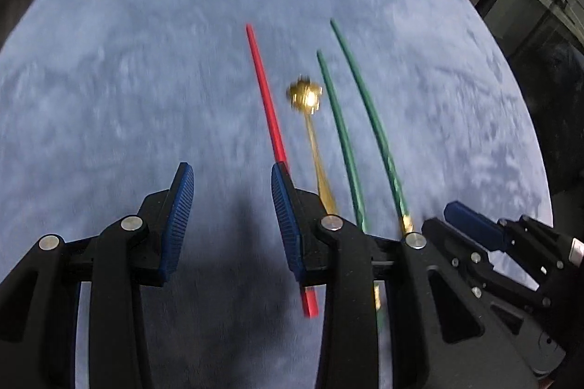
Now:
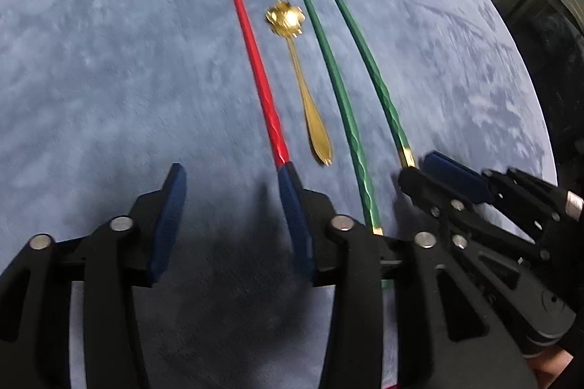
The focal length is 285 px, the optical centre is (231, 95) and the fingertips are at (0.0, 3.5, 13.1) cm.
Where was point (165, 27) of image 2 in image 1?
[192, 101]
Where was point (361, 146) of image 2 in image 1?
[366, 216]
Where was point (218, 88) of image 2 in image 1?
[241, 165]
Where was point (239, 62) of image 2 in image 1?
[261, 140]
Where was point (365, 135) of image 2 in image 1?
[370, 205]
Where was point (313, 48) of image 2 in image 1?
[329, 122]
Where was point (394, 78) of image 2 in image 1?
[400, 148]
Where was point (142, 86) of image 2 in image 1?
[172, 161]
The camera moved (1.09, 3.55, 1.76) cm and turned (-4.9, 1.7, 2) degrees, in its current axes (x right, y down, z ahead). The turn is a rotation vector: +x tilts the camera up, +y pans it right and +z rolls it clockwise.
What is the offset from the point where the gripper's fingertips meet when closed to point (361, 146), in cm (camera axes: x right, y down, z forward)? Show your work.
Same point in image 1: (366, 216)
Lens distortion: too large to triangulate
Depth by eye: about 16.5 cm
Right of the camera: about 8.2 cm
Down from the camera: about 3.3 cm
From the fingertips = (right, down, depth) - fingertips = (8.2, 3.3, 16.5) - (0.0, 3.5, 13.1) = (8.2, -0.2, 3.4) cm
Between the fingers? no
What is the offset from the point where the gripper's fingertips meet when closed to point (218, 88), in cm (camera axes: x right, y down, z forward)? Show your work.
Same point in image 1: (241, 165)
Lens distortion: small
Without the rotation = (241, 165) rotated by (4.9, -1.7, -2) degrees = (234, 139)
Disparity in y = 139 - 88 = 51 px
Pixels from centre = 139 - 95 = 44 px
Depth = (focal length * move down - pixels from centre * move ahead) / disparity = (285 * 3.55 - 44 * 1.76) / 51 = (1011.75 - 77.44) / 51 = 934.31 / 51 = 18.3 cm
Right of the camera = (x - centre x) * depth / focal length = (218 - 231) * 18.3 / 285 = -0.8 cm
Down from the camera = (y - centre y) * depth / focal length = (88 - 95) * 18.3 / 285 = -0.4 cm
From the fingertips = (right, down, depth) - fingertips = (-0.8, -0.4, 18.3) - (0.0, 3.5, 13.1) = (-0.8, -3.9, 5.2) cm
Between the fingers? no
